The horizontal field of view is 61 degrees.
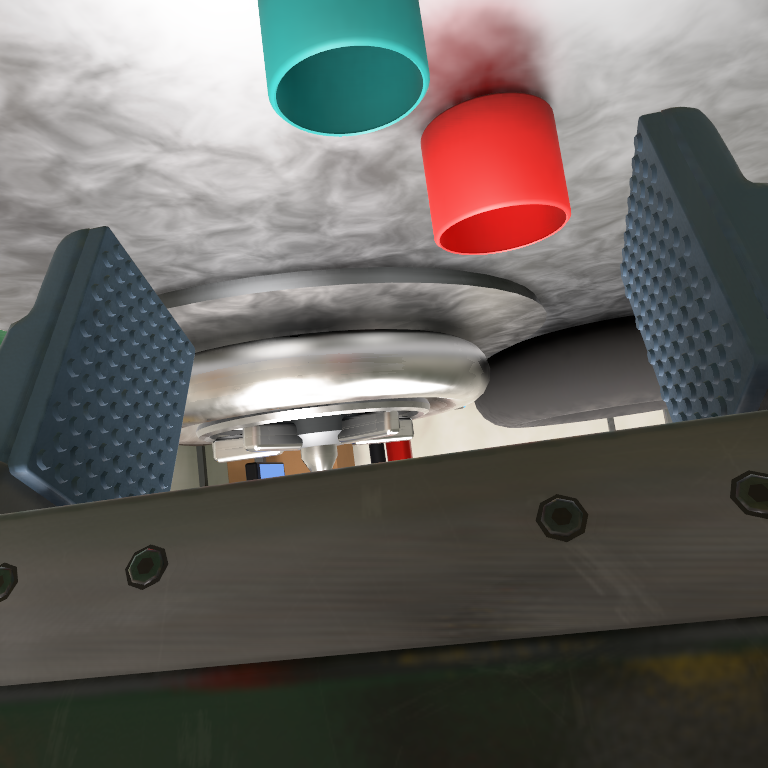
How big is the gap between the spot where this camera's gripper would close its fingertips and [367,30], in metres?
0.224

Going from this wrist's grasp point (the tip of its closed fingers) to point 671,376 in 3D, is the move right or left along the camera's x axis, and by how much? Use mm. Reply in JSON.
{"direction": "right", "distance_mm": 50}

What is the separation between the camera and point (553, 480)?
0.065 m

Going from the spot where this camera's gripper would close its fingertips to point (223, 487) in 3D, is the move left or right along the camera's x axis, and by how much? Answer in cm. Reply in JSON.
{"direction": "left", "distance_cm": 1.7}

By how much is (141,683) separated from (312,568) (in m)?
0.019

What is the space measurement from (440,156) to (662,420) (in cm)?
455.5

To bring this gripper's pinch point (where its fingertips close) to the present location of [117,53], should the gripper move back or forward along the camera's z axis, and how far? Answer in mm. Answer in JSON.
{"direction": "forward", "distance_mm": 266}

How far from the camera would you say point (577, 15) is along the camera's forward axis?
415 millimetres

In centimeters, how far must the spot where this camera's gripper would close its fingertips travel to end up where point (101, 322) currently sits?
5.3

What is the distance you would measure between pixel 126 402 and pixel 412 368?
34.09 inches

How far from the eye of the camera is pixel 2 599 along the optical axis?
70 mm

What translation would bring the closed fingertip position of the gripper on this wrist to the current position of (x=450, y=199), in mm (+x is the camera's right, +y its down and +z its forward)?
(52, -114, 365)

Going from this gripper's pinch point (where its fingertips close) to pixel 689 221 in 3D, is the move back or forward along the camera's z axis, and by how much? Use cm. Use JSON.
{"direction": "back", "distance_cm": 3.8}

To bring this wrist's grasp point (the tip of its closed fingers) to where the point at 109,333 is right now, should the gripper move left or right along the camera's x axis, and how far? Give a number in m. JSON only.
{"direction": "left", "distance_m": 0.048}

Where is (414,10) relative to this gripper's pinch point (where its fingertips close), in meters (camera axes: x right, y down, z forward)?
(0.016, -0.163, 0.200)

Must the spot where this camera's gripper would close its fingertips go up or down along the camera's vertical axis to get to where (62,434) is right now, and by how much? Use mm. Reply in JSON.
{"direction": "down", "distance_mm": 34}

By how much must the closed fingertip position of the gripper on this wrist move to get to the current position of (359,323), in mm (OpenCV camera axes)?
(-37, -67, 878)

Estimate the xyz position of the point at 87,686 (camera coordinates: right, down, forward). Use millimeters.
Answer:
(-29, 29, 62)

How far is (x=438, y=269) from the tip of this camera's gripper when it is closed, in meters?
0.784

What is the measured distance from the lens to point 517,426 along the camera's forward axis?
1.720 metres
